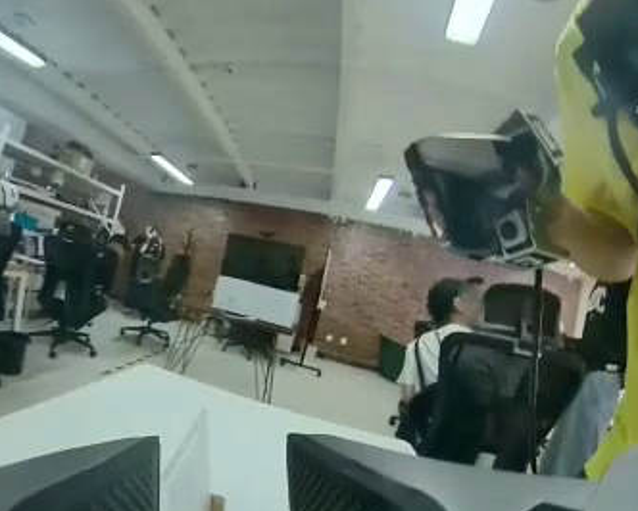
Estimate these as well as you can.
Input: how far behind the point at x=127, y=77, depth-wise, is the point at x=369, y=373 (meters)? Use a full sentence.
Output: Along the optical axis, the point at x=369, y=373 is offset behind the point at x=127, y=77 by 2.16 meters.
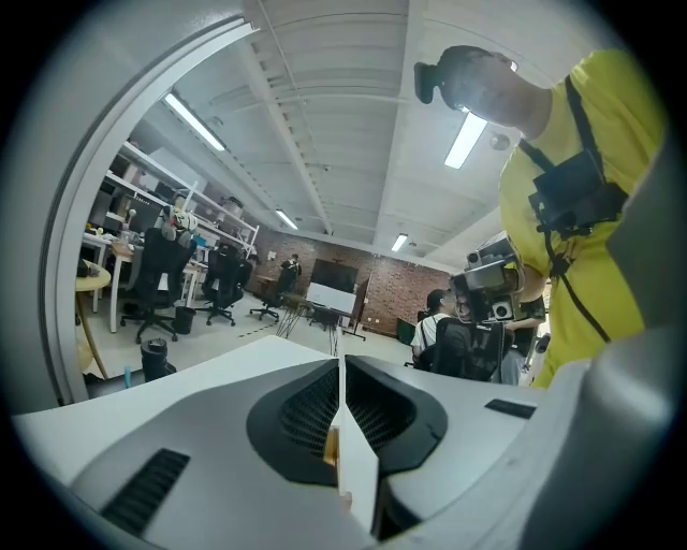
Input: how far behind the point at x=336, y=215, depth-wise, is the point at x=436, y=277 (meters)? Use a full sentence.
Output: Along the optical axis, the point at x=436, y=277 is offset behind the point at x=336, y=215 by 0.74 meters.
